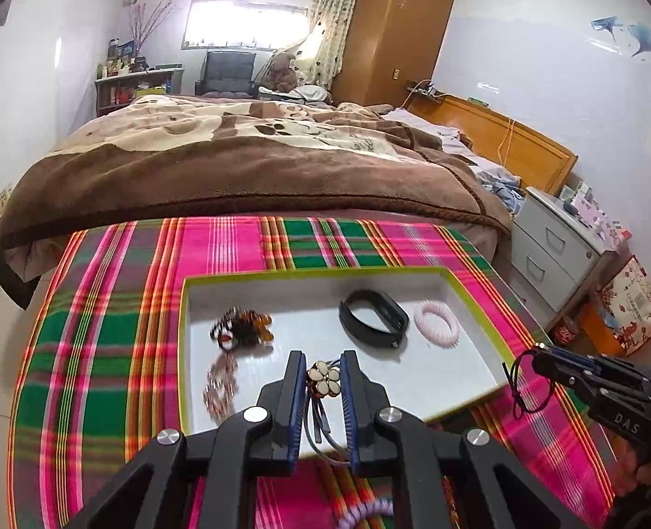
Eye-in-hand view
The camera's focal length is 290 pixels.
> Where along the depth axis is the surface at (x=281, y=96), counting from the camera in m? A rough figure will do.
2.18 m
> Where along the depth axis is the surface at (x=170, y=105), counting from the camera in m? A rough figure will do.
1.06 m
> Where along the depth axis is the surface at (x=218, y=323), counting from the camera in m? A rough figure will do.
0.20 m
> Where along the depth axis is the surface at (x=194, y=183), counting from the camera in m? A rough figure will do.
0.58 m
